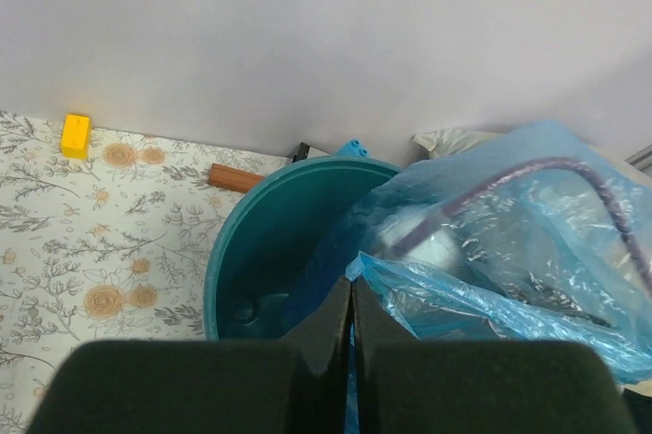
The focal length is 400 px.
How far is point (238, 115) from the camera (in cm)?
55.7
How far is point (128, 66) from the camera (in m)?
0.461
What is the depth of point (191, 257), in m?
0.521
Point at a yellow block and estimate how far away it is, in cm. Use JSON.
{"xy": [75, 140], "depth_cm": 49.8}
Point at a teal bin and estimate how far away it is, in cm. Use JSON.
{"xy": [283, 217], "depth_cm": 35.9}
